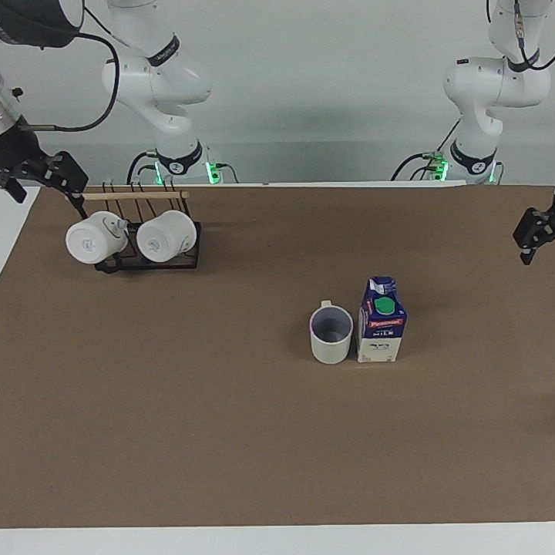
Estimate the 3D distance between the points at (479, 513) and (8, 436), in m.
0.840
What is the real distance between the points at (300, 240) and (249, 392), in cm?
39.7
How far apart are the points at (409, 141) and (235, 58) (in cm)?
74.1
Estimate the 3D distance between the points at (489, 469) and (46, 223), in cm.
112.5
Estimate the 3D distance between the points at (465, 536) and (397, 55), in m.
1.450
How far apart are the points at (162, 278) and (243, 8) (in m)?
0.935
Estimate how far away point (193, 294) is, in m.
1.045
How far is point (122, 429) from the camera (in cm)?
86.7
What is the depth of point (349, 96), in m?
1.741
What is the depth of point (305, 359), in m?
0.955
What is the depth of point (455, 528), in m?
0.783
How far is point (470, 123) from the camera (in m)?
1.212
